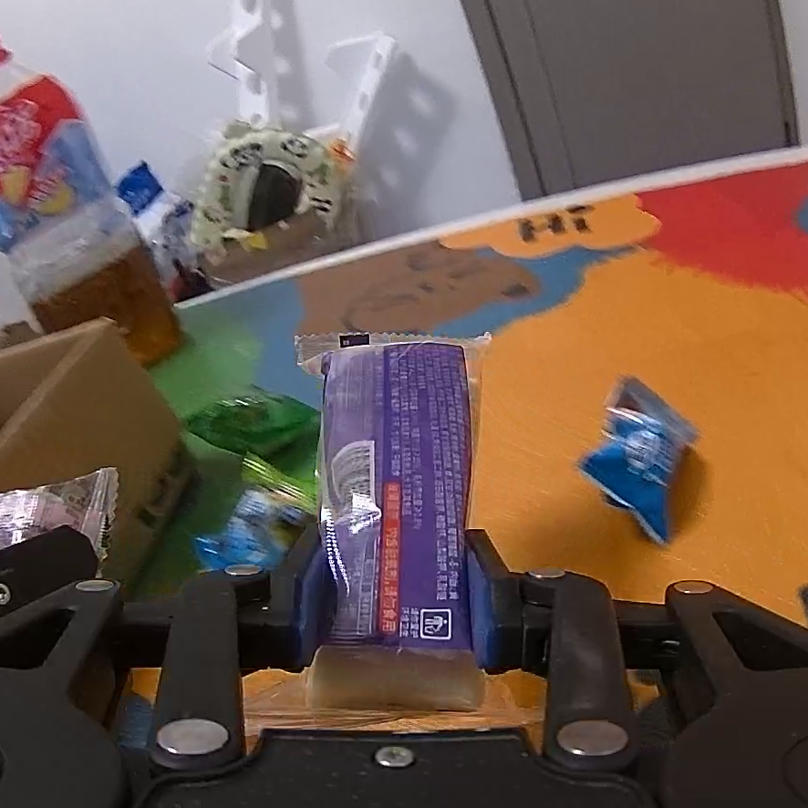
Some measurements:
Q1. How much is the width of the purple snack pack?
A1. 3.1 cm

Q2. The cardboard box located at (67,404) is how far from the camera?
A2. 27.4 cm

